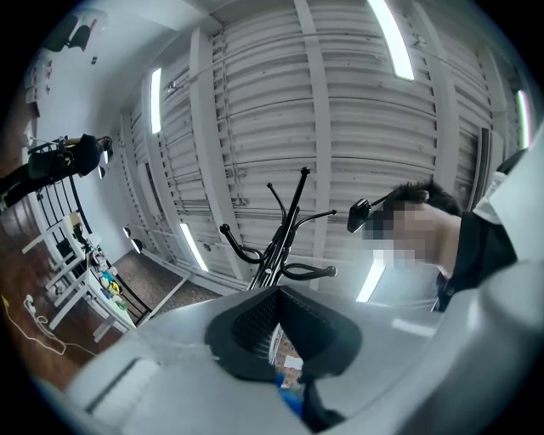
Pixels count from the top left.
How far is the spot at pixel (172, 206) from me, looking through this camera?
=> 2.74m.
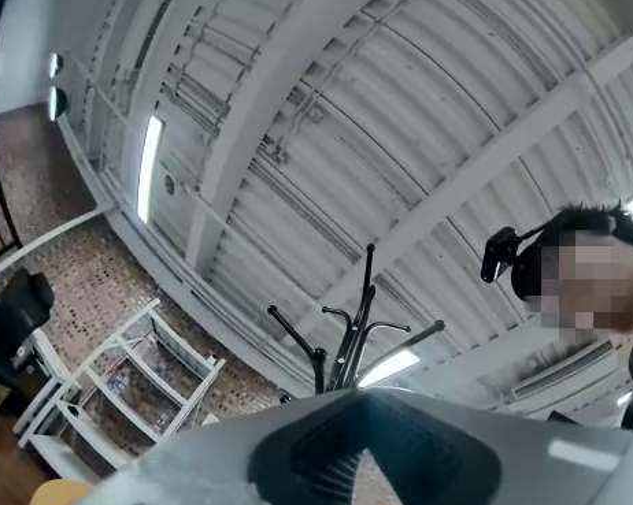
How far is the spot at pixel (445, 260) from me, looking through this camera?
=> 1.60m.
